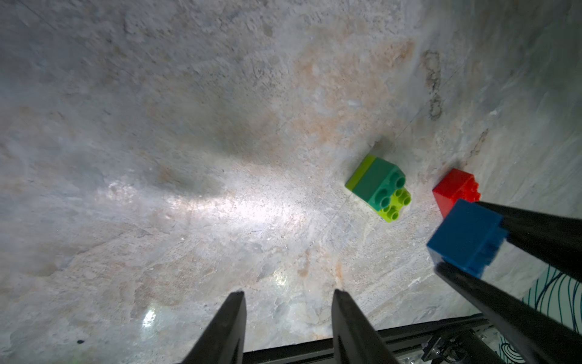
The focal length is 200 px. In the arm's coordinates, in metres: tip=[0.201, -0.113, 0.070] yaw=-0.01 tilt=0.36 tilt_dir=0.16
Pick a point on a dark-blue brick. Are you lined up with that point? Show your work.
Dark-blue brick: pixel (466, 236)
Going straight down, the gripper lands at: (257, 223)
Error right in the image ≈ 0.112 m
Error up in the image ≈ 0.009 m, after correcting for the viewing angle (in raw pixels, the point is below the landing spot)
Image right, in the arm's axes = (cos(yaw), sin(yaw)) = (cos(-0.01), sin(-0.01)) = (1.000, -0.010)
Image up, in the arm's axes = (-sin(yaw), cos(yaw)) = (0.010, 1.000)
Move = error right * image right + error up * image up = 0.112 * (1.000, -0.010) + 0.009 * (0.010, 1.000) = (0.112, 0.008) m
Goal = tip + move = (0.201, -0.113) + (0.112, 0.008) = (0.313, -0.105) m
Length of the move = sqrt(0.112^2 + 0.008^2) = 0.112 m
Lined up (within 0.02 m)? 0.112 >= 0.02, so no
